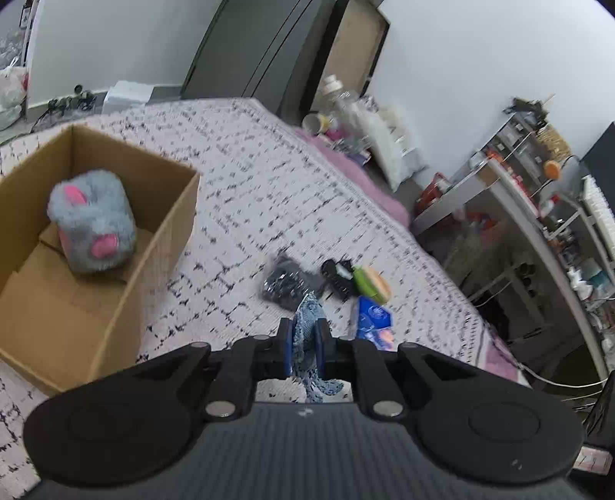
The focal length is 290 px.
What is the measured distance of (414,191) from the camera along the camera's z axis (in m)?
0.866

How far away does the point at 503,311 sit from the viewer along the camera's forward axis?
89.0 cm

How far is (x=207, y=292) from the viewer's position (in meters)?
0.262

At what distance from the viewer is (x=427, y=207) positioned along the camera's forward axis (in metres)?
0.726

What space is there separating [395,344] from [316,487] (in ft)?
1.069

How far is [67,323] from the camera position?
0.169m

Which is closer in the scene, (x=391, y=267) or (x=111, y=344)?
(x=111, y=344)

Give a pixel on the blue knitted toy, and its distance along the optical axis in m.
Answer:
(307,338), 0.134 m

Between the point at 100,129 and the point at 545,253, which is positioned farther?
the point at 545,253

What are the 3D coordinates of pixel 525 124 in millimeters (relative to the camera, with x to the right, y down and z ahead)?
(629, -378, 565)

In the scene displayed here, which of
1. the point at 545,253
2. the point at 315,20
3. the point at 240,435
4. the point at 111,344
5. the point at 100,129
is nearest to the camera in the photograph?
the point at 240,435

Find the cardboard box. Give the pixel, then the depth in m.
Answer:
[153, 269], 0.171 m

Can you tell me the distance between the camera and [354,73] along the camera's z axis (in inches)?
31.53

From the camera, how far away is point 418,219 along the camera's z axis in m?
0.717

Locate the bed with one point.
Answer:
(250, 192)

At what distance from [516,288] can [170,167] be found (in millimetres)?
936

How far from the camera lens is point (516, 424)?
0.142 ft

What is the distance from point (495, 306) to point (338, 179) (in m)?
0.807

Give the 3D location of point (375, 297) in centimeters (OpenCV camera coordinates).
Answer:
(8.7, 5.0, 34.0)

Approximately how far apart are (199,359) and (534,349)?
1136 mm
